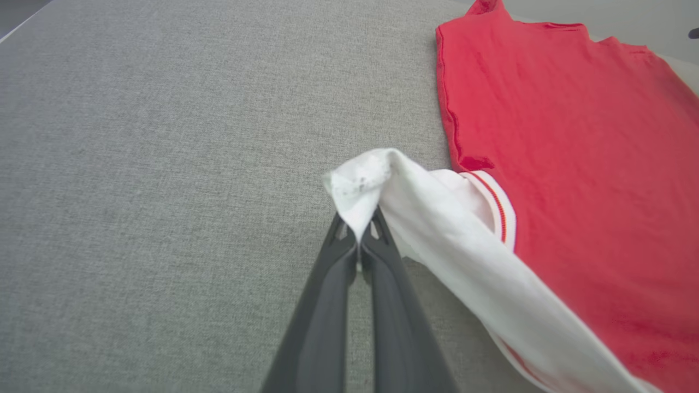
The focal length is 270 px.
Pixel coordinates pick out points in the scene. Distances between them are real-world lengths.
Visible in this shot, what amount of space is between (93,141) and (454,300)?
0.240m

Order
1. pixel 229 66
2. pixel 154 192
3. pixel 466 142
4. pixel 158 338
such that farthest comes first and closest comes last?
pixel 229 66 → pixel 466 142 → pixel 154 192 → pixel 158 338

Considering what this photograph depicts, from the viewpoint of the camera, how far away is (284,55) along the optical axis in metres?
0.218

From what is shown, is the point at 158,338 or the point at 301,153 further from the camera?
the point at 301,153

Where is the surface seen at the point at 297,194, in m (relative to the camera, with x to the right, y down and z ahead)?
(-0.031, 0.004, 0.162)

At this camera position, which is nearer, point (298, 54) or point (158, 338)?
point (158, 338)

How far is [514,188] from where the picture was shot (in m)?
0.177

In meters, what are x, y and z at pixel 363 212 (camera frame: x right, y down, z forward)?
(0.005, 0.007, 0.082)

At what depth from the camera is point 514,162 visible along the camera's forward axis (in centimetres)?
18.8

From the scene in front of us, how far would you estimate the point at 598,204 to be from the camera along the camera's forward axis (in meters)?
0.183

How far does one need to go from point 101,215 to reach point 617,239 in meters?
0.319

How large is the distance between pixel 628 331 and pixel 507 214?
10.6 cm

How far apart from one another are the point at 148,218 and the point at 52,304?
5.9cm

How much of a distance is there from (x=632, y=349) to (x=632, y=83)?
0.911 feet

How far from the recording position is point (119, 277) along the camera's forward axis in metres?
0.132

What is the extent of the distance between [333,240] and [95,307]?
5.37 inches

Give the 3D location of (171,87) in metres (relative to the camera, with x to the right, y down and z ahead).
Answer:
(-0.128, -0.073, 0.190)

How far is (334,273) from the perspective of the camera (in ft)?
0.226

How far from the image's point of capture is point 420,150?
0.611 ft

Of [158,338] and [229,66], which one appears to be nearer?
[158,338]

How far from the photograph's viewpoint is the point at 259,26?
23.5 cm

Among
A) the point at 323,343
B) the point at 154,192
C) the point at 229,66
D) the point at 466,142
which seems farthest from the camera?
the point at 229,66

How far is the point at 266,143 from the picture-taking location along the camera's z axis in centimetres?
17.5
